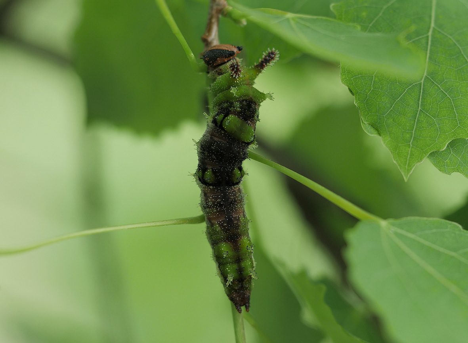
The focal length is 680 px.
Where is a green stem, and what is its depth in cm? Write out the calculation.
Pixel: (318, 188)
Edge pixels: (249, 151), (380, 219)
Size in the image = √((380 − 249)² + (219 − 151)²) = 148 px
Physical size ≈ 2.5 cm
Distance from the camera = focal length × physical size / size in the image = 680 × 2.5 / 148 = 11.5 cm
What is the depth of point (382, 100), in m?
0.12
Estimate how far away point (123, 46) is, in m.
0.17
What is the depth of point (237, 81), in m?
0.12
